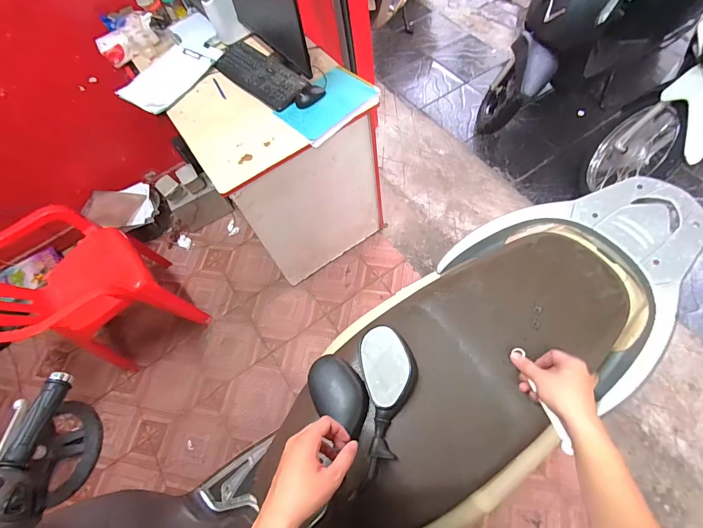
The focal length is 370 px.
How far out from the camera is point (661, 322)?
1.889 ft

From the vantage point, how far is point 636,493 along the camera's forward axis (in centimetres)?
37.4

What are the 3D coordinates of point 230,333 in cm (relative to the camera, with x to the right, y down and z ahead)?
(-53.1, 30.8, 161.8)

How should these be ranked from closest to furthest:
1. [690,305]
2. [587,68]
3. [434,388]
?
[434,388], [690,305], [587,68]

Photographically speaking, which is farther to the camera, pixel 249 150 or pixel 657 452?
pixel 657 452

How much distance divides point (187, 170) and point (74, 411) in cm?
113.6

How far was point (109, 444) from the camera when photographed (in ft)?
4.765

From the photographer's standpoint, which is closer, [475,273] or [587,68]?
[475,273]

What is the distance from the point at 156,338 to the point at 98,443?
1.454 feet

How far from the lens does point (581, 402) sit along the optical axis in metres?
0.452

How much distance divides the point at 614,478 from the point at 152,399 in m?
1.595

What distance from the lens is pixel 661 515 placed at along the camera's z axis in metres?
1.168

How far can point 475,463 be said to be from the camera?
1.902ft

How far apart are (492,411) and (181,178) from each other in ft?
5.198

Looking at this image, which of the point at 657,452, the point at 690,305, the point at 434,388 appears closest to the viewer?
the point at 434,388

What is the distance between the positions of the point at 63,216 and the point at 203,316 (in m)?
0.634

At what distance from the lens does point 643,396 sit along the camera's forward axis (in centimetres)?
132.3

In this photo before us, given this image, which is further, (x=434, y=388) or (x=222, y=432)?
(x=222, y=432)

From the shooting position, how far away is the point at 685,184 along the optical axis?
1.785 meters

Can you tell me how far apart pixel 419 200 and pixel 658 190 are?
3.999ft

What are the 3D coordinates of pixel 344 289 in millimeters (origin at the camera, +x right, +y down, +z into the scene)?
(-33, 115, 1671)

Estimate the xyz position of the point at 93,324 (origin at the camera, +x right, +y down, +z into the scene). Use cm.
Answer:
(-90.2, 21.2, 128.6)

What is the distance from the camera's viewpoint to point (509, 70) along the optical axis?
191.5 centimetres
